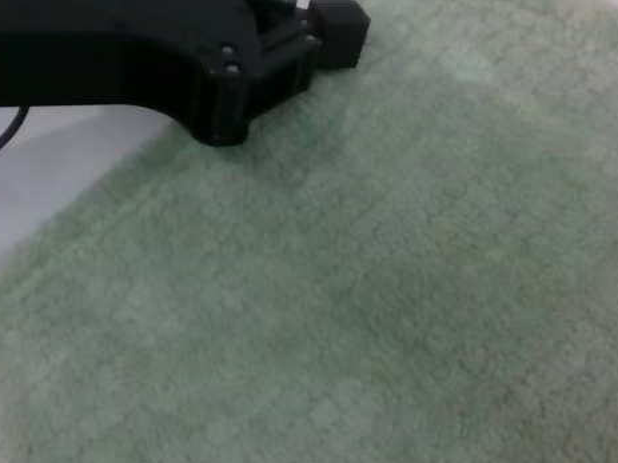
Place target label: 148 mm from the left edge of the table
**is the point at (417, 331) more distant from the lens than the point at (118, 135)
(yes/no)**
no

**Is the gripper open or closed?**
I can't tell for sure, because only part of the black gripper is visible at the upper left.

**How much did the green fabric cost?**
The photo doesn't show what the green fabric cost, so I can't tell.

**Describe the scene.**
A soft, green, fuzzy fabric fills most of the view, lying on a pale surface. Part of a black gripper reaches in from the upper left, with a thin dark cable at the left edge.

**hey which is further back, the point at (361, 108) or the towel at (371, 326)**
the point at (361, 108)

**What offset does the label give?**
148 mm

